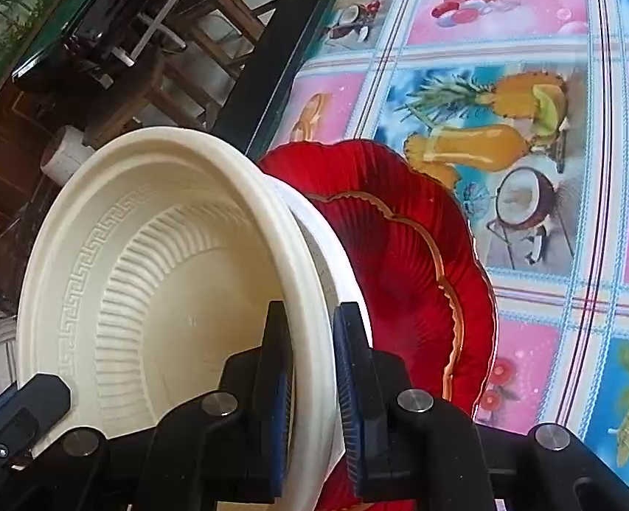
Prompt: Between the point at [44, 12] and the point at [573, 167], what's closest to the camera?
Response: The point at [573, 167].

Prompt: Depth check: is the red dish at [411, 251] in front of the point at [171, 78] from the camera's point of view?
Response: Yes.

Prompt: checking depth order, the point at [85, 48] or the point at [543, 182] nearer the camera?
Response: The point at [543, 182].

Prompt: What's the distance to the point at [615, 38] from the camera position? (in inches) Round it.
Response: 8 in.

